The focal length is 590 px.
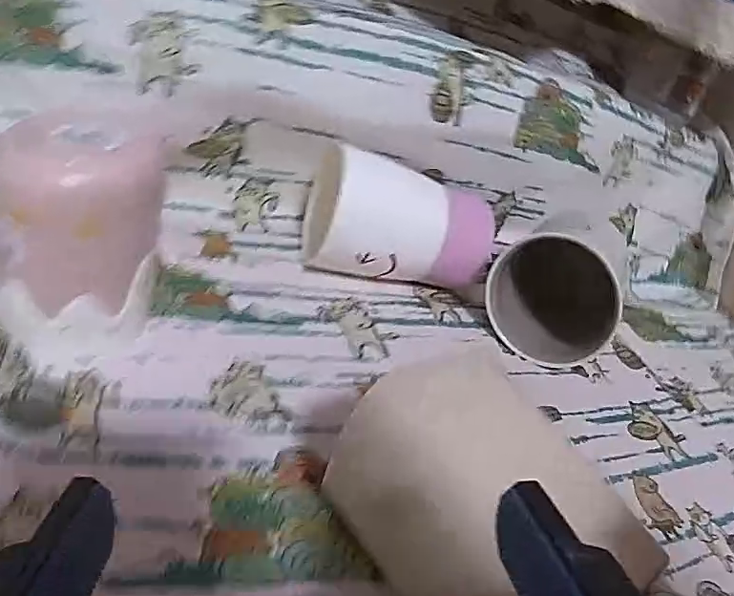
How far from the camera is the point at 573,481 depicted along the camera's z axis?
0.17 m

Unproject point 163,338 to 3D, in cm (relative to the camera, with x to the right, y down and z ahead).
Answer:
(-9.9, 1.9, 27.4)

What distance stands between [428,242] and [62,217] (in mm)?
212

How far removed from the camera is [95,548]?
0.306 feet

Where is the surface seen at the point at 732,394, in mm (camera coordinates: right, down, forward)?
(301, 73, 408)

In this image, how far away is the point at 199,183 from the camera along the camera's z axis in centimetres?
37.3

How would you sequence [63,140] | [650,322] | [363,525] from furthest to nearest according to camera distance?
1. [650,322]
2. [63,140]
3. [363,525]

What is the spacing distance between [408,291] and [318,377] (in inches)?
4.67

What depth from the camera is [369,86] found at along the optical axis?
14.54 inches

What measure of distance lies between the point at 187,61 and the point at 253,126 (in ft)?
0.20

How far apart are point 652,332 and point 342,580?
1.218 feet

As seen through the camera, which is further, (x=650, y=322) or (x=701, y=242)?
(x=701, y=242)

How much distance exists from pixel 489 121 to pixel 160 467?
33.3 cm

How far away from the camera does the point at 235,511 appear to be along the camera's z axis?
20.3cm

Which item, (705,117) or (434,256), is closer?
(434,256)

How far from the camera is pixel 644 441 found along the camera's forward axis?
313mm

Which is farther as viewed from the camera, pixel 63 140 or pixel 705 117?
pixel 705 117

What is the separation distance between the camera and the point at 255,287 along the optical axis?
1.091ft

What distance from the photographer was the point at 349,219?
0.33m

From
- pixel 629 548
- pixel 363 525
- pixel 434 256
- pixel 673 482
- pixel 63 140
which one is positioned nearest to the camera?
pixel 629 548

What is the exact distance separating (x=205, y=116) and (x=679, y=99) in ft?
1.40

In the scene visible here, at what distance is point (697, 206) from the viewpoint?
1.917ft

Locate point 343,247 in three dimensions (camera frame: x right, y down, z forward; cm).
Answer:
(-1.4, -2.9, 33.8)
